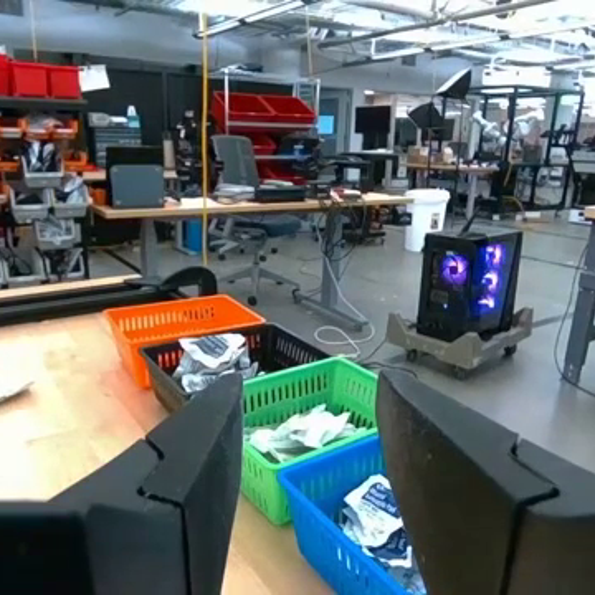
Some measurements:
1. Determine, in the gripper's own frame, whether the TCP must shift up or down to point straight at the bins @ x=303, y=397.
down
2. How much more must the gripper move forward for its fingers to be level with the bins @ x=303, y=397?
311 millimetres
